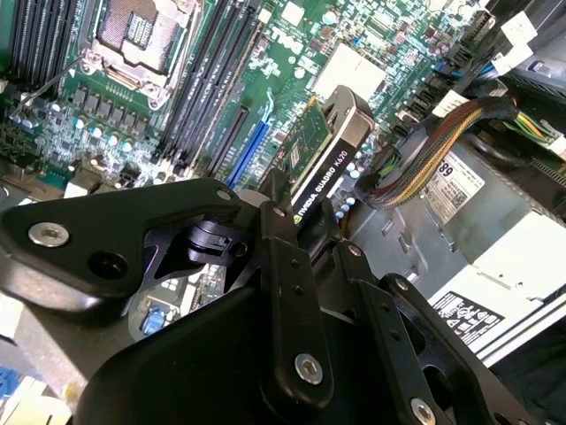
(1) Based on this photo, what's the distance between the spot at (417,347) and the spot at (19,350)? (Unit: metres) Format: JSON
Solution: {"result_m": 0.098}
(2) Is the spot at (449,189) less than 0.6 metres out from the lens? Format: JSON
Solution: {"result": true}
(3) Where along the depth axis is the spot at (473,54), counting from the camera? (Unit: metres) Format: JSON
Solution: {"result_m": 0.272}
(4) the depth at the spot at (480,353)? (Unit: metres) Format: JSON
Solution: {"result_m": 0.244}
(5) need distance the spot at (173,297) to the spot at (449,189)
(Unit: metres) Format: JSON
Solution: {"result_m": 0.223}
(6) Please give distance of the spot at (480,38) from the spot at (480,353). (Unit: metres) Format: JSON
Solution: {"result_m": 0.236}
(7) Would the spot at (19,350) be more than 0.1 metres from the camera in this shot? Format: JSON
Solution: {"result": false}
